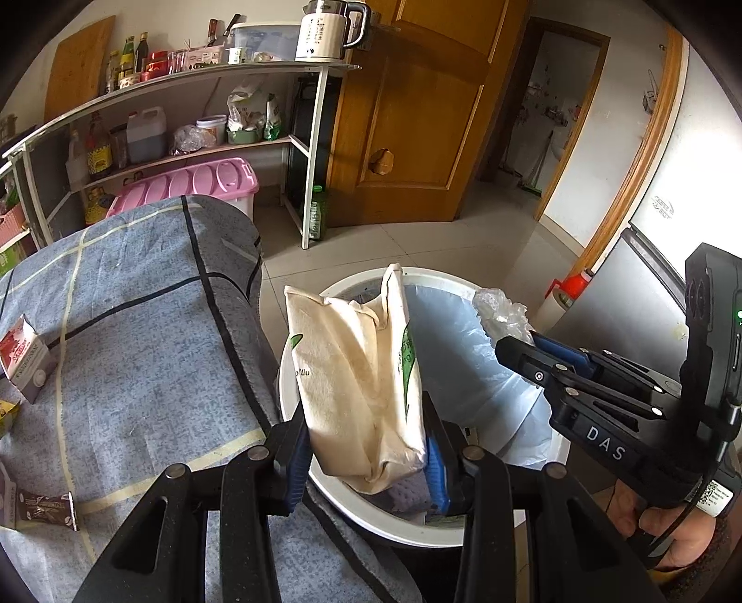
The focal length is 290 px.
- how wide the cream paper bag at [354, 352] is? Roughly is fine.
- Best guess: 43 millimetres.
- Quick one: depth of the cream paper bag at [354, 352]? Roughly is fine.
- 109 millimetres or so.
